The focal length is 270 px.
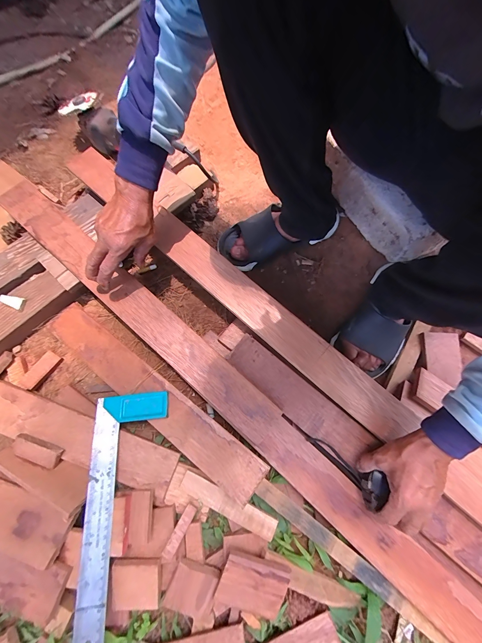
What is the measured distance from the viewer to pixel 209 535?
15.70 inches

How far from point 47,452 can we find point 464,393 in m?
0.553

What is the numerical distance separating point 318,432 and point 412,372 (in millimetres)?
206

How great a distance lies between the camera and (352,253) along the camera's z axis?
1.848ft

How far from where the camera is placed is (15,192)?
19.23 inches

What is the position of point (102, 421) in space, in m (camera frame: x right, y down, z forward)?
(-0.217, 0.156, 0.414)

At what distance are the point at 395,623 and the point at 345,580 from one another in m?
0.087

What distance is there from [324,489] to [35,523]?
402 millimetres

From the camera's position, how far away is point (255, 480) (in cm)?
38.5

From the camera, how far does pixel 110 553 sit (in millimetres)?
352

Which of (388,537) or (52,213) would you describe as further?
(52,213)

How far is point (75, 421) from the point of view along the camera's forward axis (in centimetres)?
41.2

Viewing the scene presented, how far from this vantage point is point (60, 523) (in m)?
0.354

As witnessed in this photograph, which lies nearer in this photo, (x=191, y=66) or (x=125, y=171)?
(x=191, y=66)

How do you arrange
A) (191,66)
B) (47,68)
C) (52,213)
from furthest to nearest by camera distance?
(47,68), (52,213), (191,66)

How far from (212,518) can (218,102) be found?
0.911 m

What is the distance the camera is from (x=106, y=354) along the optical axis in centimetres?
46.2

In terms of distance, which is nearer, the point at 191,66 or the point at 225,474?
the point at 191,66

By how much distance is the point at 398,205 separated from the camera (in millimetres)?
463

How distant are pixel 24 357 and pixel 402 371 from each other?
2.228 feet

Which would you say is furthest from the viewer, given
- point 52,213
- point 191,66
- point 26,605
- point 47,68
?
point 47,68

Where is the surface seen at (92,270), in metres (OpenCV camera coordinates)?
(-0.223, -0.076, 0.399)

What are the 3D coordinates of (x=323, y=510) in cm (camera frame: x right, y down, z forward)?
(12.2, 27.9, 39.2)
